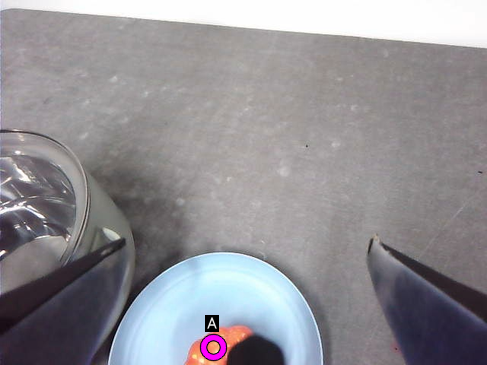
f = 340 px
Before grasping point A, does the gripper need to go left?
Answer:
Yes.
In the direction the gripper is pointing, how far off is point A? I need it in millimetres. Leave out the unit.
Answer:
106
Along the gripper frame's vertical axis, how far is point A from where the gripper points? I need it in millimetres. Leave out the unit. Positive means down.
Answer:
+164
